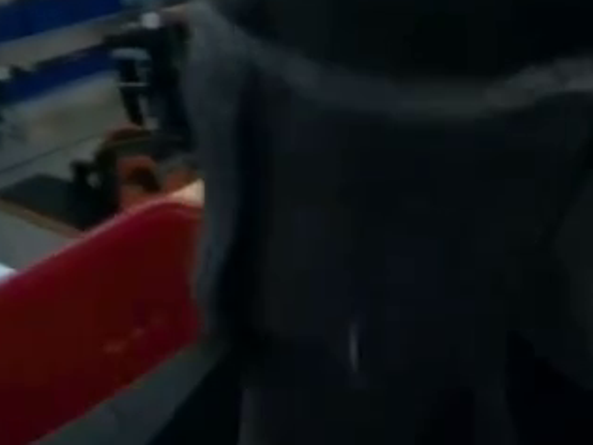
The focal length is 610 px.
What distance is there between the surface at (87, 352) and the surface at (83, 376)?
2.8 centimeters
does the surface at (87, 352) sit closer to the lens than the surface at (475, 256) does
True or false?
false
Depth reading at the surface at (83, 376)?
70.4 centimeters
how far away is the surface at (432, 265) from the surface at (554, 367)
2.3 centimeters
Less than 100 centimeters from the camera: is that where the surface at (173, 312) is? True or false?
true
How far is the surface at (432, 265) from me, looking through this camera?
9.5 centimeters
